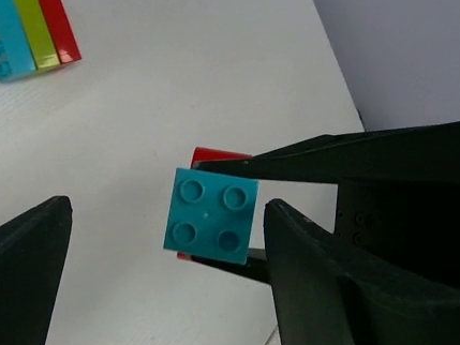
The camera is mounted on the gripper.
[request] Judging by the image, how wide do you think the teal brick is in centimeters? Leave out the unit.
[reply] 3.1
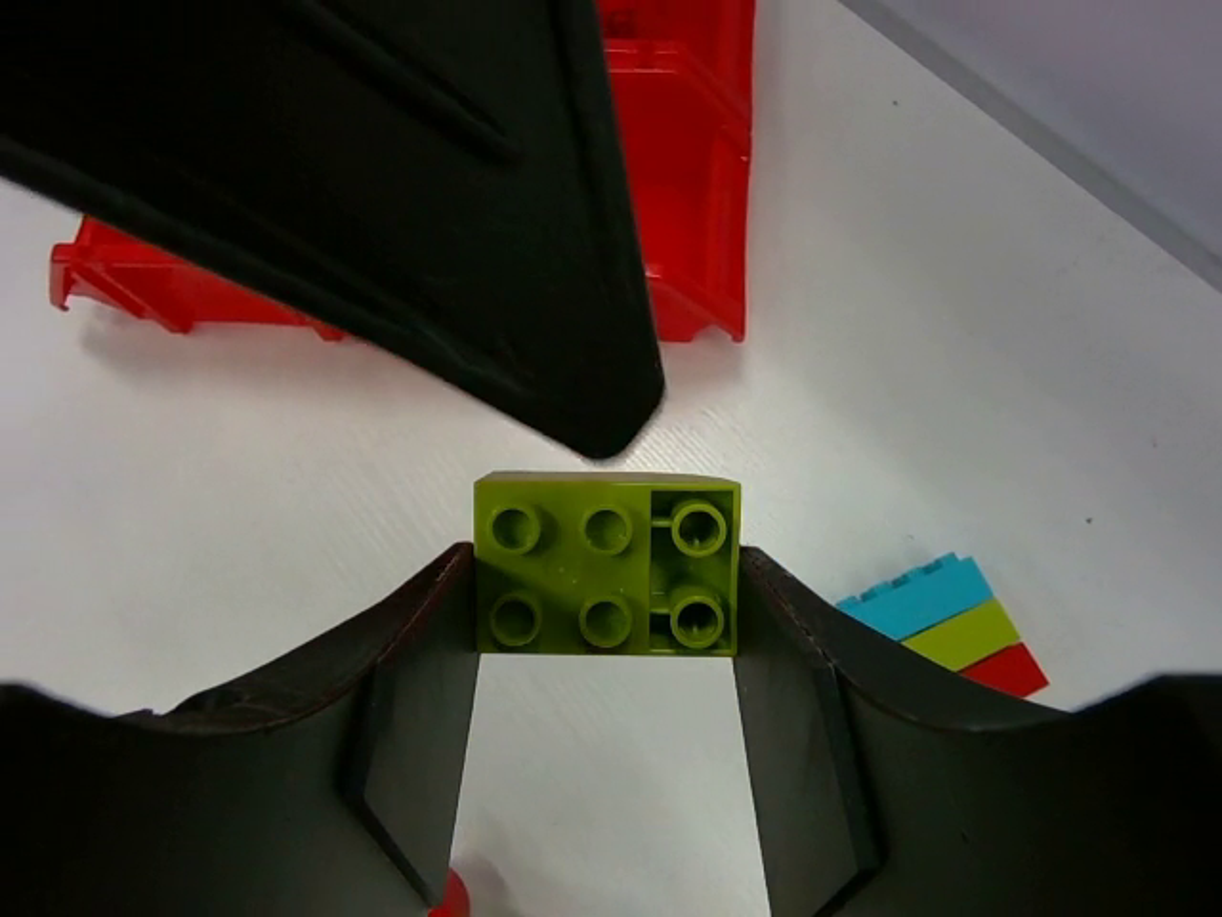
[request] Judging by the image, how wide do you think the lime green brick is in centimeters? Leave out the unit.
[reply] 3.1
